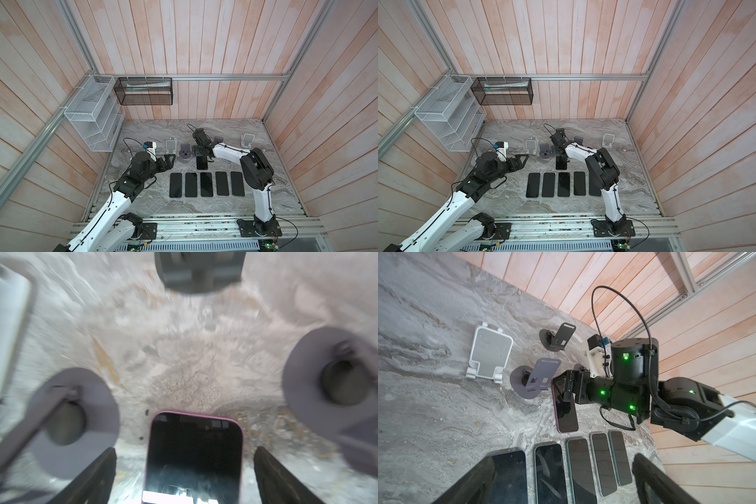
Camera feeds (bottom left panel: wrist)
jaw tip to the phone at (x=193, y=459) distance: 3 centimetres
